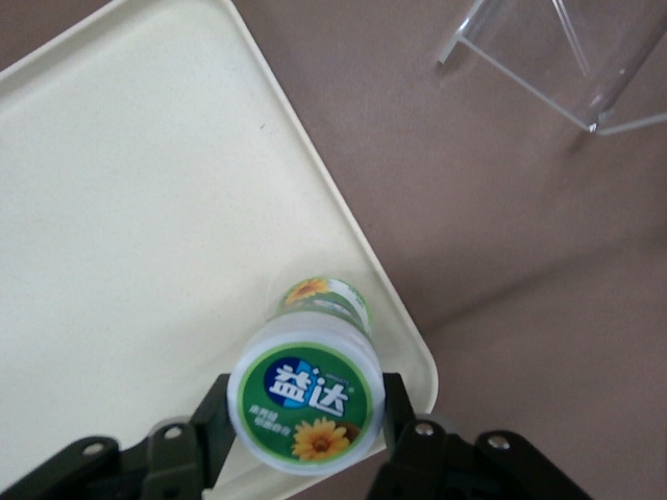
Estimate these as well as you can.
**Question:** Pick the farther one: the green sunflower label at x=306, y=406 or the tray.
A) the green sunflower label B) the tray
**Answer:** B)

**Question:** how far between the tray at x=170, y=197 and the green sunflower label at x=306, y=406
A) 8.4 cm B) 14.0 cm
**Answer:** B)

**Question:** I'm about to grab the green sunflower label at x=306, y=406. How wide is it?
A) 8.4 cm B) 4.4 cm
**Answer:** B)

